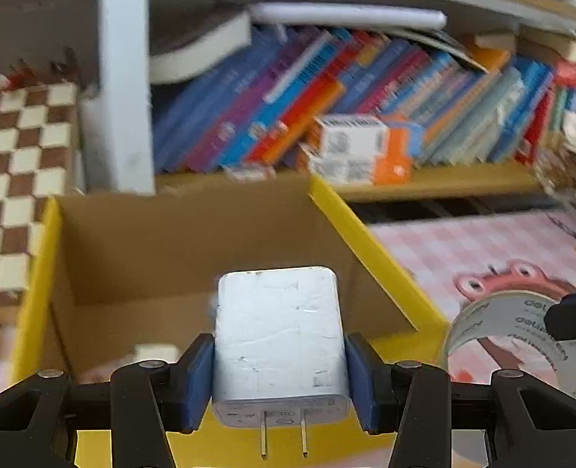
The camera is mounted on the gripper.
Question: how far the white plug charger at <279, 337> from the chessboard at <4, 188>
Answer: About 38.1 cm.

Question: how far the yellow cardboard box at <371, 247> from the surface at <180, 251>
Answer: About 17.9 cm.

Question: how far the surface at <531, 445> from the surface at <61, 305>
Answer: About 34.1 cm.

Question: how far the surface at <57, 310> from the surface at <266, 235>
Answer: About 20.1 cm.

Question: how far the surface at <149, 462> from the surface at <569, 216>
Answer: About 78.0 cm.

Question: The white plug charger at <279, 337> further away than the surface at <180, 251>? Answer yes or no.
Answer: No.

